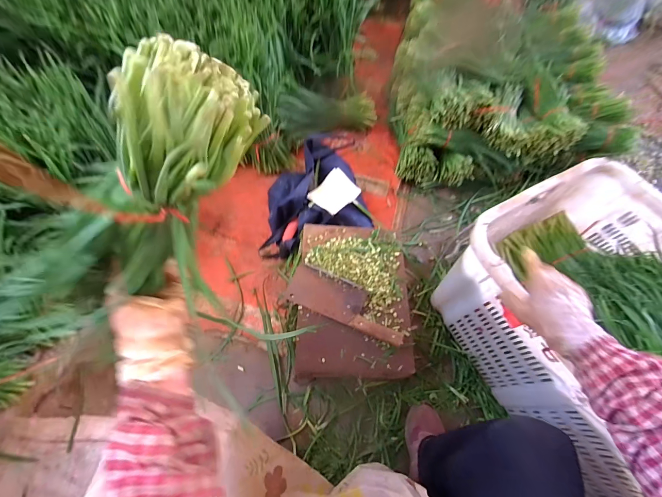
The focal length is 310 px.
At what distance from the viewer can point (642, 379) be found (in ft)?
1.07

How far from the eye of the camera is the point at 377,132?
3.979 ft

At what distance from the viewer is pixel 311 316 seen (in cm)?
72.5

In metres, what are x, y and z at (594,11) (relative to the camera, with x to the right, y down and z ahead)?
(1.255, -1.132, 1.493)

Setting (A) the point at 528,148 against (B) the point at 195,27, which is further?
(A) the point at 528,148

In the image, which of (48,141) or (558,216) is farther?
(558,216)

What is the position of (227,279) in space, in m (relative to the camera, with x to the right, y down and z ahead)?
(-0.293, 0.088, 0.884)

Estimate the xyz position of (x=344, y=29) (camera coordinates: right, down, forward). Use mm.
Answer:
(46, -732, 1047)

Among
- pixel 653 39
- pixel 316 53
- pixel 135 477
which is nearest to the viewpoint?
pixel 135 477

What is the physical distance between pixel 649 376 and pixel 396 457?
547 millimetres

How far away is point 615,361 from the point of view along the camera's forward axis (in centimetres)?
33.6

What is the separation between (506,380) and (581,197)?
481mm

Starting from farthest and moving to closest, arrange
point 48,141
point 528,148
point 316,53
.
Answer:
point 316,53, point 528,148, point 48,141

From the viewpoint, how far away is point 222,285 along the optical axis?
34.37 inches

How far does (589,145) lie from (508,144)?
0.862 feet

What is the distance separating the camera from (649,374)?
32.5cm

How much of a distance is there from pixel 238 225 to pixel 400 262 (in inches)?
20.23

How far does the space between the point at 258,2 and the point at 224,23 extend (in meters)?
0.14

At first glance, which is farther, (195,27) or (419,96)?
(419,96)

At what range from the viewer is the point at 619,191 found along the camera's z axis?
0.71 m

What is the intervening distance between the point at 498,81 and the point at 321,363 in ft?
3.50

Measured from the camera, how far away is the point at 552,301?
0.41 metres

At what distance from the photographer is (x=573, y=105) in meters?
0.96
